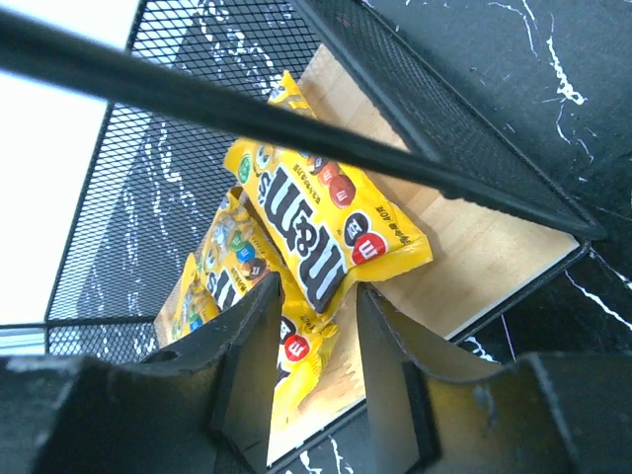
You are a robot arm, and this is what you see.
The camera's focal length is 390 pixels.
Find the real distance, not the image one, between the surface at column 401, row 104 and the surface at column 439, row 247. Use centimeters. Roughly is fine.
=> Around 9 centimeters, point to point.
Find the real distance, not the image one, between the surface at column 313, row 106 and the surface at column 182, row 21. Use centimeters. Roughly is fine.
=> Around 25 centimeters, point to point.
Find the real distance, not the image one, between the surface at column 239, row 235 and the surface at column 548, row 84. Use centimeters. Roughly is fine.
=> Around 15 centimeters, point to point.
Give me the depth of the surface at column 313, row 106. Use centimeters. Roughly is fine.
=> 20 centimeters or so.
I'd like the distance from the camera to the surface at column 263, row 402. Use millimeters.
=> About 110 millimeters from the camera.
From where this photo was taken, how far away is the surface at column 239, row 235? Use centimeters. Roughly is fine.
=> It's about 20 centimeters away.
